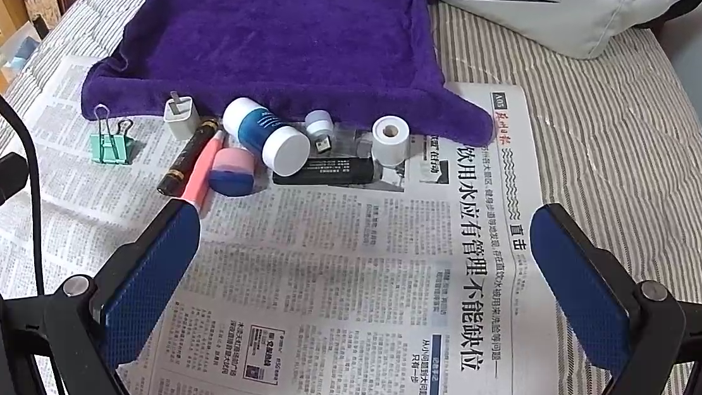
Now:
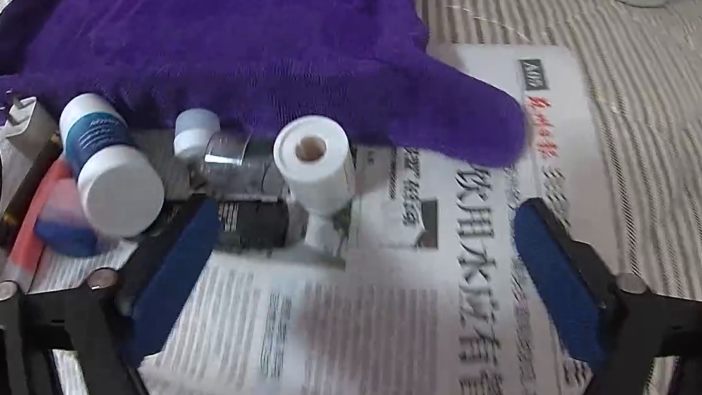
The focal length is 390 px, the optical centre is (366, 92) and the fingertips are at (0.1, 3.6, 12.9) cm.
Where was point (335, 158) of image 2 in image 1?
[403, 135]
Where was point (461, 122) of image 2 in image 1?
[461, 124]
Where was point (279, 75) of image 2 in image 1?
[359, 94]
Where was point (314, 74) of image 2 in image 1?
[380, 95]
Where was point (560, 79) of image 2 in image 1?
[514, 104]
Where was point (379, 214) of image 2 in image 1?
[418, 167]
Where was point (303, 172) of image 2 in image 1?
[389, 141]
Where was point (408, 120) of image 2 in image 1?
[433, 122]
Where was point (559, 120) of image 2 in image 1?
[512, 125]
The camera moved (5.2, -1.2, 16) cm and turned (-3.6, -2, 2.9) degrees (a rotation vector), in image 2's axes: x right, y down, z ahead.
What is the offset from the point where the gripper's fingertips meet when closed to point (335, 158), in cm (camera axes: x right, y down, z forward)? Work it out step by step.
Match in image 1: (403, 135)
Lens distortion: small
Without the rotation = (403, 135) rotated by (3.6, 2, -2.9) degrees = (418, 108)
Parallax in x = 418 - 335 = 83 px
Pixels from centre = 418 - 366 = 52 px
Depth = (focal length * move right - pixels from centre * move ahead) / parallax = (390 * 5.2 - 52 * 16) / 83 = (2028 - 832) / 83 = 1196 / 83 = 14.4 cm
Right of the camera = (x - centre x) * depth / focal length = (335 - 366) * 14.4 / 390 = -1.1 cm
Down from the camera = (y - centre y) * depth / focal length = (158 - 92) * 14.4 / 390 = 2.4 cm
Offset = (right, down, depth) - fingertips = (-1.1, 2.4, 14.4) - (0.1, 3.6, 12.9) = (-1.2, -1.2, 1.5) cm
Would closing now pinch that exact spot? no
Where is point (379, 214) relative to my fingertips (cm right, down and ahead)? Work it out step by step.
Match in image 1: (418, 167)
Lens distortion: small
Without the rotation = (418, 167) rotated by (3.6, 2, -2.9) degrees = (434, 139)
Parallax in y = 139 - 214 = -75 px
Pixels from centre = 139 - 92 = 47 px
Depth = (focal length * move down - pixels from centre * move ahead) / parallax = (390 * (-1.2) - 47 * 16) / (-75) = (-468 - 752) / (-75) = -1220 / (-75) = 16.3 cm
Right of the camera: about 0.6 cm
Down from the camera: about 5.3 cm
Offset = (right, down, depth) - fingertips = (0.6, 5.3, 16.3) - (0.1, 3.6, 12.9) = (0.5, 1.7, 3.4) cm
Would closing now pinch that exact spot? no
